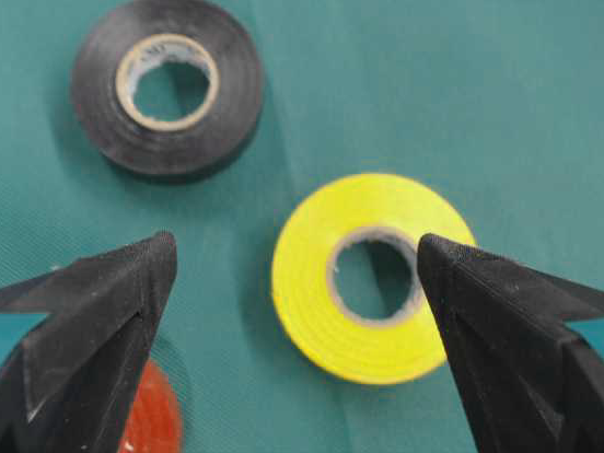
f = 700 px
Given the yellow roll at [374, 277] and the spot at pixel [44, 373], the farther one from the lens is the yellow roll at [374, 277].
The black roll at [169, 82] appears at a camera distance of 27.2 cm.
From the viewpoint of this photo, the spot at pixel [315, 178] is 26.9 cm away.
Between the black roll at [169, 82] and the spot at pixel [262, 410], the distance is 13.0 cm.
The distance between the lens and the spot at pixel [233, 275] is 26.1 cm.
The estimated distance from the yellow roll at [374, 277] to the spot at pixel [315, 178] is 4.4 cm.
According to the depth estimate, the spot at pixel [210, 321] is 25.7 cm from the camera.
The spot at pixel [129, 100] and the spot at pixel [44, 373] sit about 17.6 cm from each other.
